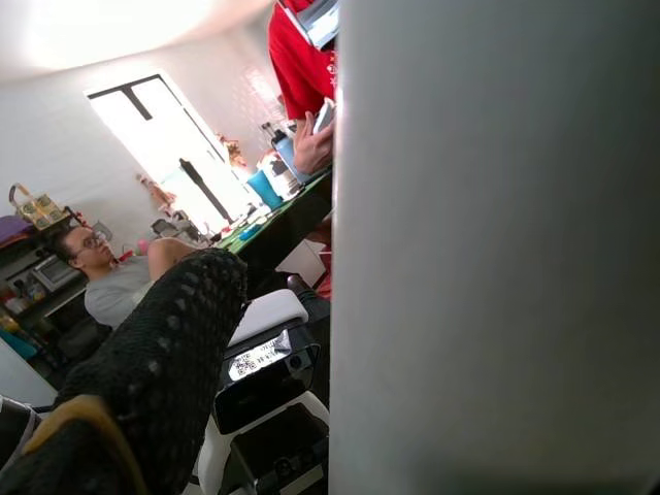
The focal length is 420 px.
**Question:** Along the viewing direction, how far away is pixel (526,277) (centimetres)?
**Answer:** 7.1 centimeters

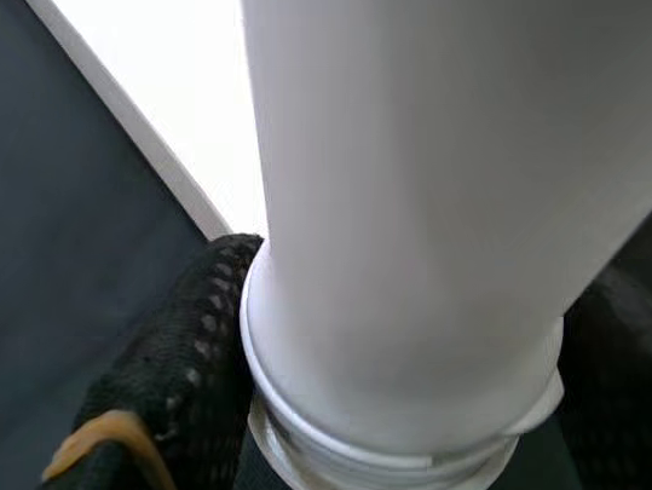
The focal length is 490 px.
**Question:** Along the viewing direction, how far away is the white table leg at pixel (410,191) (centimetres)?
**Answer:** 4.7 centimeters

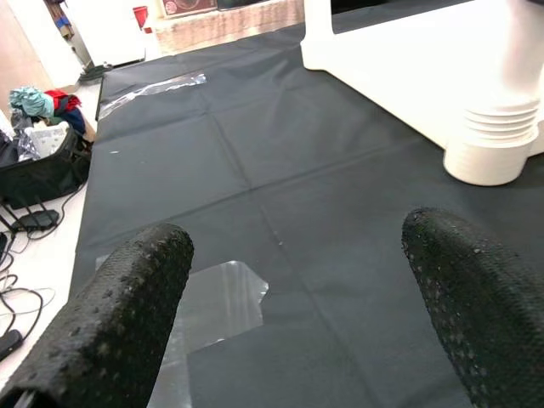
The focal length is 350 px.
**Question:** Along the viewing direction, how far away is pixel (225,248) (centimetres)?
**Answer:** 25.3 centimeters

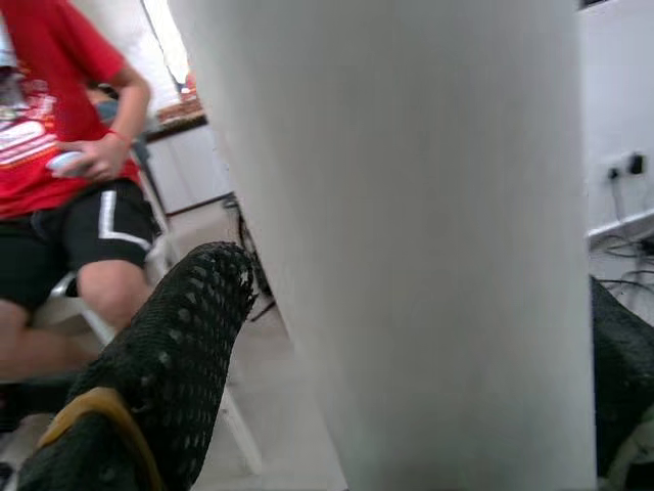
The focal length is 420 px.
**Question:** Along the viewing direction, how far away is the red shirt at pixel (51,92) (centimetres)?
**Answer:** 87.4 centimeters

